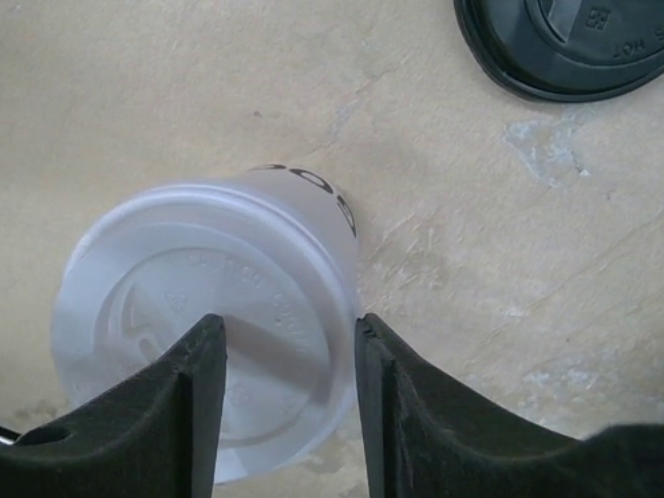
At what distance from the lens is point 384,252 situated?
0.859 ft

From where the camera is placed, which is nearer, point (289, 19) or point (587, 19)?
point (587, 19)

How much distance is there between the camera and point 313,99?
243 millimetres

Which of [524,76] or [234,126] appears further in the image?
[234,126]

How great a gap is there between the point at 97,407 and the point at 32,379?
274mm

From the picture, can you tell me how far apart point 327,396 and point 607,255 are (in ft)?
0.505

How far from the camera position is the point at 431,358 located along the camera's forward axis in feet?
0.907

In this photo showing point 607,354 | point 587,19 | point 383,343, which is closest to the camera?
point 383,343

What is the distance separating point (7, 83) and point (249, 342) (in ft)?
0.644

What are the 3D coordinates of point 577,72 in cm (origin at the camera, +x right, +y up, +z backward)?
(8.4, 6.0, -20.5)

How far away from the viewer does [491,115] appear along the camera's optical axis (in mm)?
236

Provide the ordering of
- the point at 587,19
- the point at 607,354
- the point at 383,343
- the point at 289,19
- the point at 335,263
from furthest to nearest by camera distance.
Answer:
the point at 607,354 > the point at 289,19 > the point at 587,19 > the point at 335,263 > the point at 383,343

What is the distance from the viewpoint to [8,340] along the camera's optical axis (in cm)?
31.1

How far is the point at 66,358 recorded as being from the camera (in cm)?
15.6

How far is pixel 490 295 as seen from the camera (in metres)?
0.261

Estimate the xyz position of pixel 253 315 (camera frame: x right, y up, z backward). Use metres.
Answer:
(-0.020, -0.017, -0.148)

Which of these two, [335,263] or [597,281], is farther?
[597,281]

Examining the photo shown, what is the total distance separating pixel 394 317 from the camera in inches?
10.72

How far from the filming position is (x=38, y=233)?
28.4 centimetres

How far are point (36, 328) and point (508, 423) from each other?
0.959ft

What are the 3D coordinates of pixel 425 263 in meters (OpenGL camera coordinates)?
(0.041, -0.006, -0.261)

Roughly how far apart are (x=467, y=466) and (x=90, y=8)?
0.253 meters

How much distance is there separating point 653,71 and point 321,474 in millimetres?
239
